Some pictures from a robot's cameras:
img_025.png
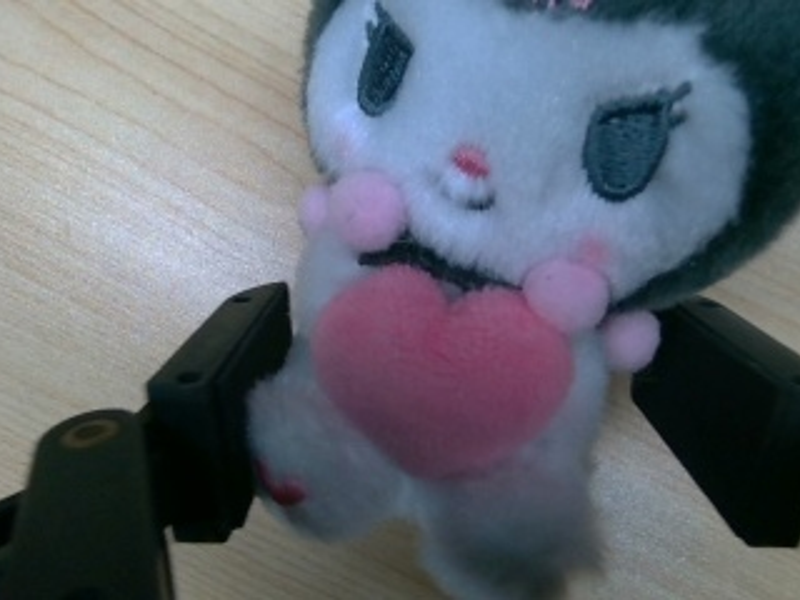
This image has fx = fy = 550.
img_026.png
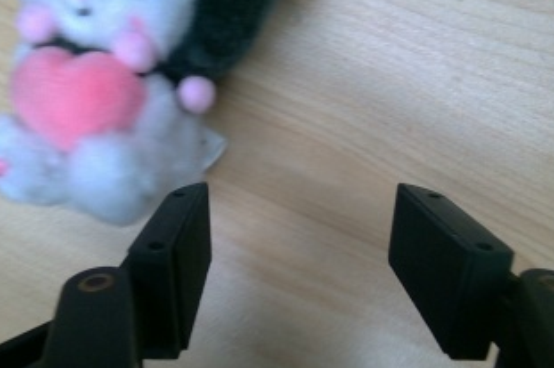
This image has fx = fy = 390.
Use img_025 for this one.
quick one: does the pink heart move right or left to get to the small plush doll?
Right
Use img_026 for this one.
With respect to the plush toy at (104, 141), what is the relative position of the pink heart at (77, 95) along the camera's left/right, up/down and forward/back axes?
Left by 5 millimeters, up by 11 millimeters and back by 2 millimeters
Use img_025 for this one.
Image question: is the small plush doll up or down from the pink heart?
Up
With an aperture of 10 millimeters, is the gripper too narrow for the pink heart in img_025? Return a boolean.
True
